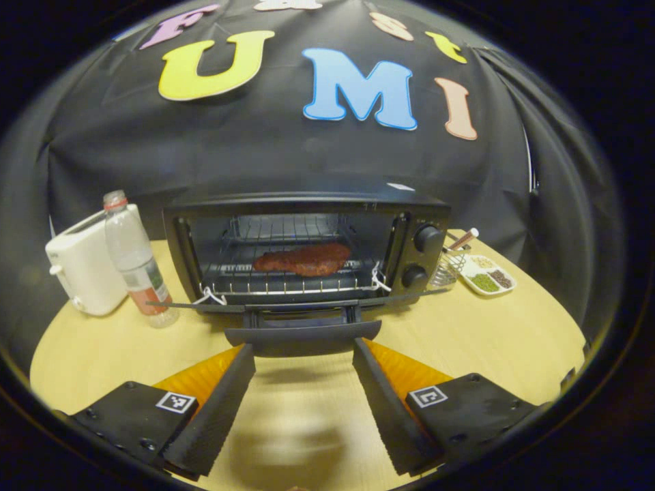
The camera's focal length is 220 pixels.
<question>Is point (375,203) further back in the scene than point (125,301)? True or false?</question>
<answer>False.</answer>
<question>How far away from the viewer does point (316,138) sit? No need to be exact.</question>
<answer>534 millimetres.</answer>
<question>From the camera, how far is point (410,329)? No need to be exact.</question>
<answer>286 millimetres.</answer>
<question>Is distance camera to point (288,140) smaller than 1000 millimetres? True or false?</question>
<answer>True.</answer>
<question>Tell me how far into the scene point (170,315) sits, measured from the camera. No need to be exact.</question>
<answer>244 millimetres.</answer>
